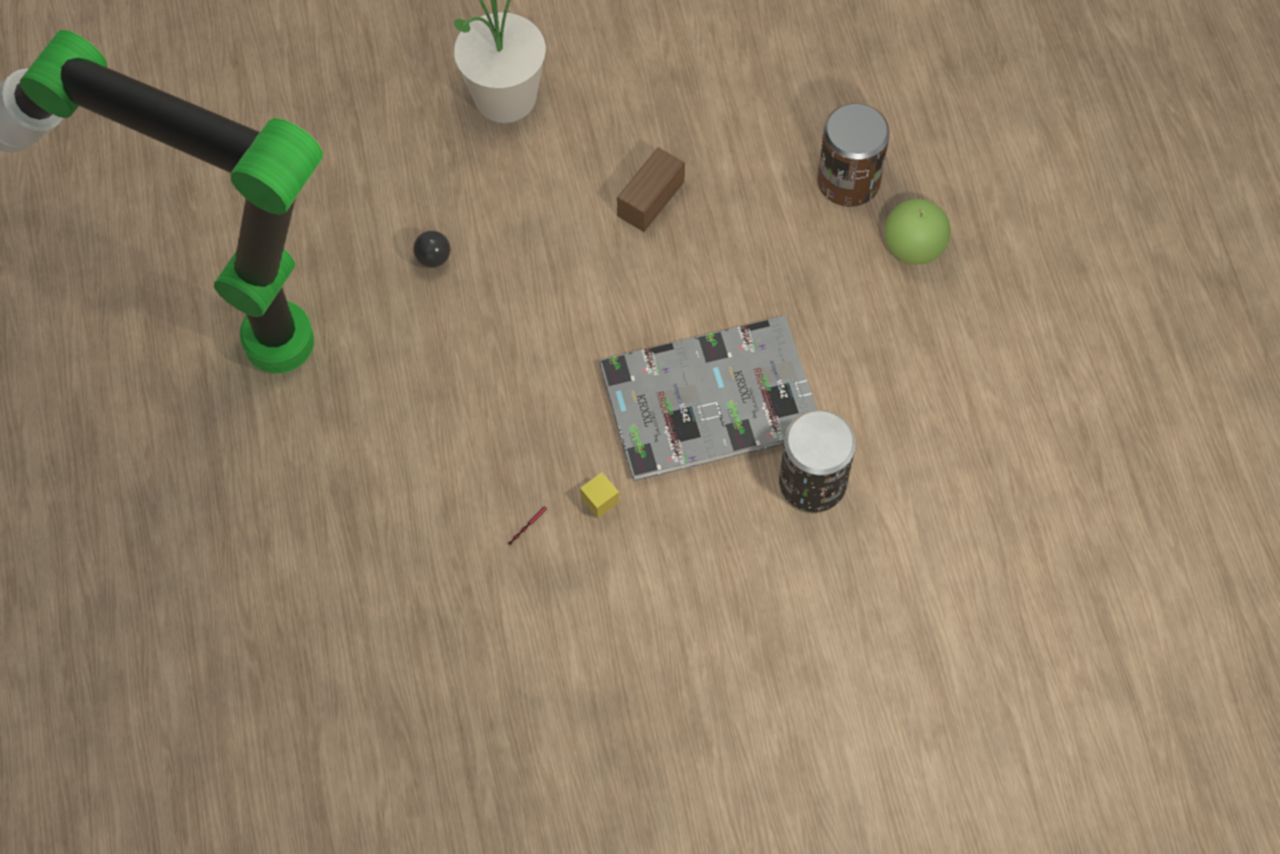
The range from the camera to pixel (126, 233) is 2.33 metres.
In this image, the depth of the cube @ (599, 495) is roughly 2.16 metres.
Relative to the camera, the can @ (852, 154) sits at a depth of 2.24 metres.
From where the picture was taken, the book @ (706, 397) is about 2.22 metres away.
